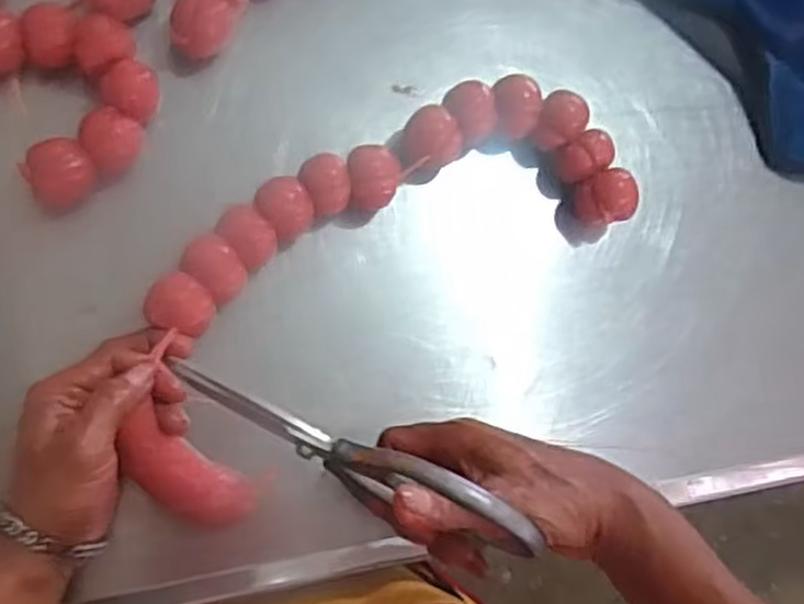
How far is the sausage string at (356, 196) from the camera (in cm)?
47.8
